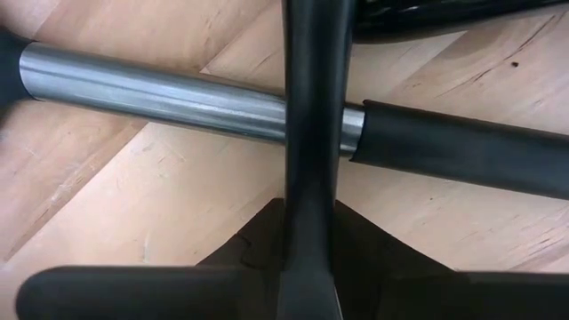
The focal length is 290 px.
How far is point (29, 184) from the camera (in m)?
0.111
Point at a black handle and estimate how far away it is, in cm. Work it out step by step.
Location: (420, 141)
Edges: (459, 181), (470, 119)
Apparent size = sqrt((470 - 459)**2 + (181 - 119)**2) = 63 px
Real size ~ 1.8 cm
Depth = focal length * real size / apparent size = 290 * 1.8 / 63 = 8.3 cm
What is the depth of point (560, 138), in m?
0.084
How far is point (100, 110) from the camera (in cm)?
9.3
